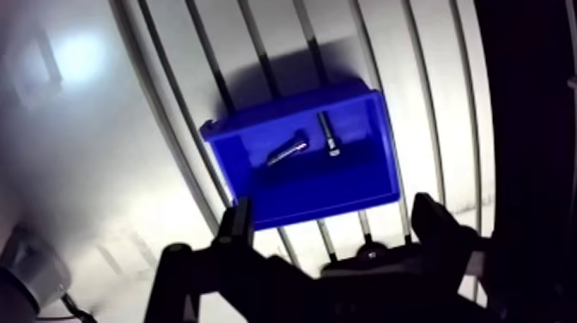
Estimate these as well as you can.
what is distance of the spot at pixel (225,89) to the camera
13.3 in
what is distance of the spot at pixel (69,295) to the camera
19.6 in
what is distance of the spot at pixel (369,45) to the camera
11.8 in
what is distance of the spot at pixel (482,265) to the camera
4.8 in
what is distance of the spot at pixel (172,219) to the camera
15.8 in
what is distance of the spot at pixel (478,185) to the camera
13.7 in
